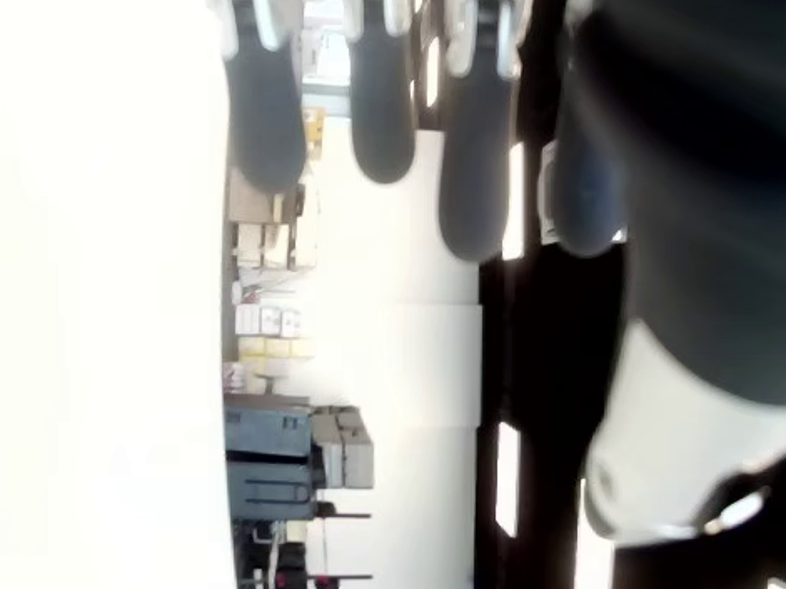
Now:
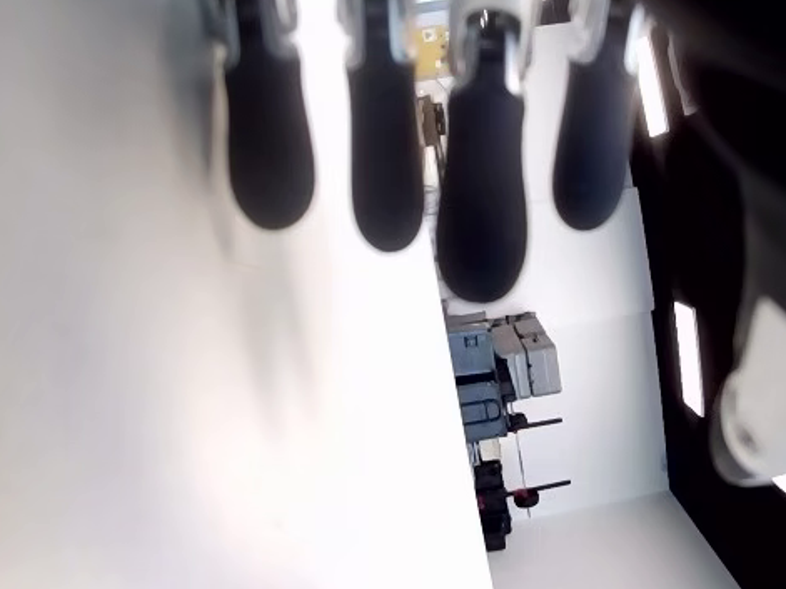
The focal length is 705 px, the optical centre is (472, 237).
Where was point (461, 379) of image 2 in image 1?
[272, 457]
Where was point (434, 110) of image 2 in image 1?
[296, 191]
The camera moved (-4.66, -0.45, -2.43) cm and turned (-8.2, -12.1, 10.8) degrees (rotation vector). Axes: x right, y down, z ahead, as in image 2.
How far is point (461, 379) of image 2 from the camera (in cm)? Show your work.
Same point in image 1: (272, 457)
Lens distortion: too large to triangulate
Depth: about 526.3 cm
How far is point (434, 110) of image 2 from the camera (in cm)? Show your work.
Same point in image 1: (296, 191)
Lens distortion: small
With the camera's turn undone = (296, 191) rotated by (8.2, 12.1, -10.8) degrees = (431, 111)
Disparity in x = 431 - 434 = -3 px, too small to triangulate
Depth: about 690.7 cm
